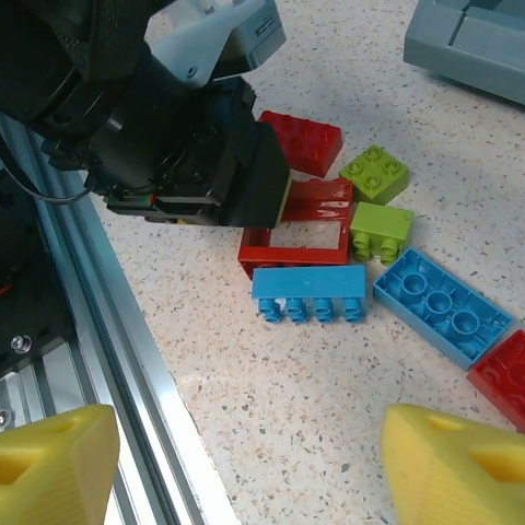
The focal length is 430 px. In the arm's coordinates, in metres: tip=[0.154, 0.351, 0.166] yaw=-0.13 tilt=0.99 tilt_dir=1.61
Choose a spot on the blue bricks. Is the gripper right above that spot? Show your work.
Blue bricks: pixel (312, 293)
Spot straight below the gripper: (323, 471)
Error right in the picture ≈ 0.006 m, ignoring height (the point only appears left of the landing spot because of the viewpoint)
Error up in the picture ≈ 0.086 m
Picture right, in the arm's axes = (cos(yaw), sin(yaw)) = (cos(-0.13), sin(-0.13)) = (0.992, -0.130)
Picture up, in the arm's axes = (-sin(yaw), cos(yaw)) = (0.130, 0.992)
Move = error right · picture right + error up · picture up = 0.006 · (0.992, -0.130) + 0.086 · (0.130, 0.992) = (0.017, 0.085) m
Goal = tip + move = (0.154, 0.351) + (0.017, 0.085) = (0.171, 0.436) m
Distance to move = √(0.017² + 0.085²) = 0.087 m
Lined up (within 0.02 m)? 0.087 ≥ 0.02, so no
